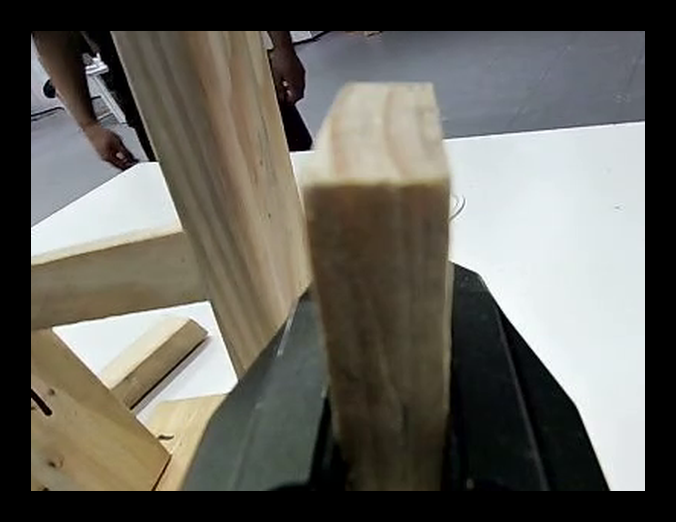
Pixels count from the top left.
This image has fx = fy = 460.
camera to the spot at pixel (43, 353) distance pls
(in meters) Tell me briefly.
The depth is 0.204 m.
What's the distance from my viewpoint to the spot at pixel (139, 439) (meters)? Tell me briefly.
Somewhere near 0.236 m.
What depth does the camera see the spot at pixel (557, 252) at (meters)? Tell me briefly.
Close to 0.274 m.
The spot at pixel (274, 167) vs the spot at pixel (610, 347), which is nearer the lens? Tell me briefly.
It's the spot at pixel (274, 167).
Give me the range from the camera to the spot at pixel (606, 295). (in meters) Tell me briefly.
About 0.235 m from the camera.
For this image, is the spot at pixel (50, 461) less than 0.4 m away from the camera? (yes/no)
Yes.
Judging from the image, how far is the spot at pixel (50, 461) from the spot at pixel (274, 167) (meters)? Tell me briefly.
approx 0.164 m
